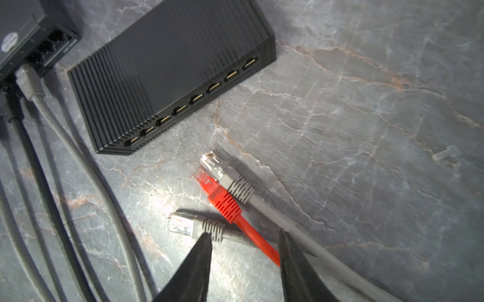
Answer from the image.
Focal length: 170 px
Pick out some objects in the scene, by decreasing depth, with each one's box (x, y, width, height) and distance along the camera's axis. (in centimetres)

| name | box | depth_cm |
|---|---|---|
| gray ethernet cable | [166, 212, 90, 35] | 12.0 |
| gray ethernet cable | [200, 152, 202, 150] | 11.3 |
| red ethernet cable | [193, 167, 87, 100] | 11.3 |
| black network switch | [69, 0, 207, 155] | 11.2 |

